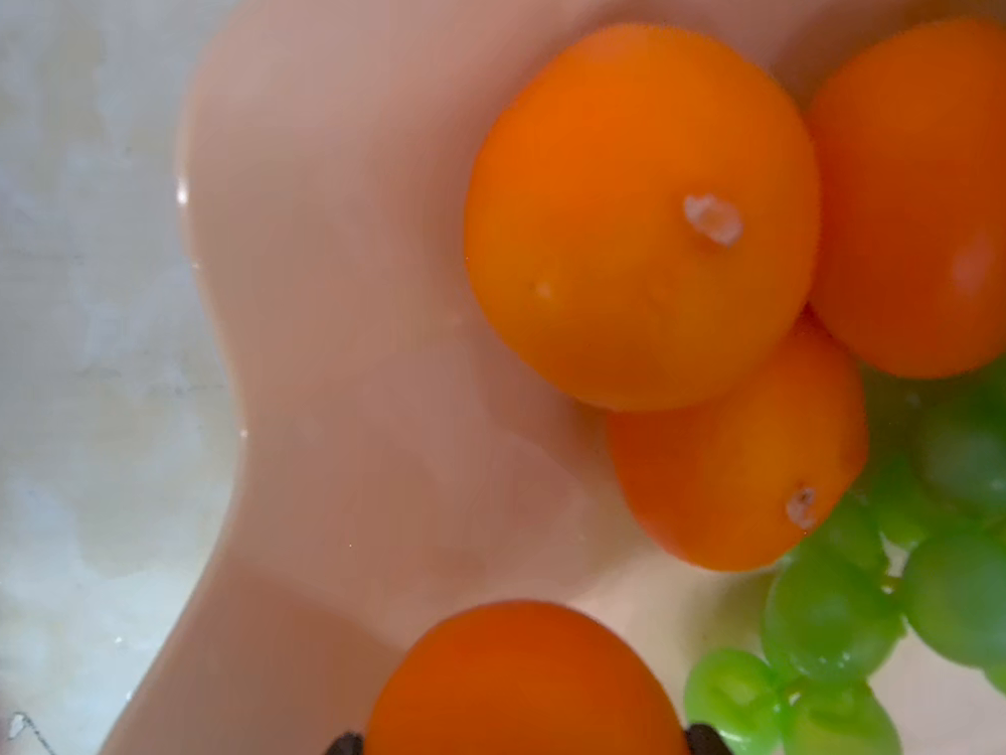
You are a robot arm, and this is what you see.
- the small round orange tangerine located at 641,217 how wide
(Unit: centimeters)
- 4.3 cm.
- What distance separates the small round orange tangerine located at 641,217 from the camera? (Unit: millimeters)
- 78 mm.
